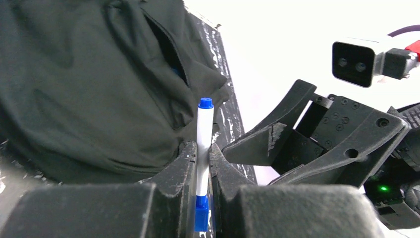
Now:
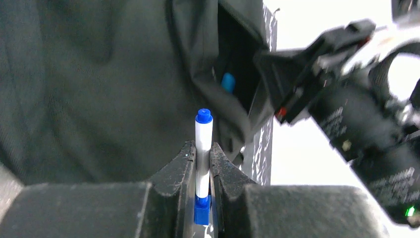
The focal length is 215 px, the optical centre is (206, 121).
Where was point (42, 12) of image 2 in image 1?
[18, 32]
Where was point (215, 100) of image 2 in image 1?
[163, 81]
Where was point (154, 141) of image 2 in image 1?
[121, 120]
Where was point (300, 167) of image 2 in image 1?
hidden
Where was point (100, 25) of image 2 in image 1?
[60, 40]
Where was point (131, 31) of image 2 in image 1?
[85, 43]
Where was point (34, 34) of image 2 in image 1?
[16, 41]
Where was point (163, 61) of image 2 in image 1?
[114, 61]
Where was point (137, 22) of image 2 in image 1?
[88, 36]
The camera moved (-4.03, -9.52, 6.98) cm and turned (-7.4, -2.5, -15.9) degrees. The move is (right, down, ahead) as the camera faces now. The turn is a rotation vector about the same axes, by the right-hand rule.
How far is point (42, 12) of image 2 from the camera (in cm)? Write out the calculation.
In image 1: (18, 32)
Lens distortion: small
Without the rotation = (18, 32) rotated by (7.4, 2.5, 15.9) degrees = (56, -49)
Shift in y = -49 - 12 = -61 px
Pixels from centre = -49 - 121 = -170 px
Depth = (focal length × move down - pixels from centre × move ahead) / shift = (215 × (-9.52) - (-170) × 6.98) / (-61) = (-2046.8 - (-1186.6)) / (-61) = -860.2 / (-61) = 14.1 cm
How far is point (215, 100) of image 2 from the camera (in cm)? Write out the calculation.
In image 1: (163, 81)
Lens distortion: small
Without the rotation = (163, 81) rotated by (7.4, 2.5, 15.9) degrees = (188, 43)
Shift in y = 43 - 100 = -57 px
Pixels from centre = 43 - 121 = -78 px
Depth = (focal length × move down - pixels from centre × move ahead) / shift = (215 × (-9.52) - (-78) × 6.98) / (-57) = (-2046.8 - (-544.44)) / (-57) = -1502.36 / (-57) = 26.4 cm
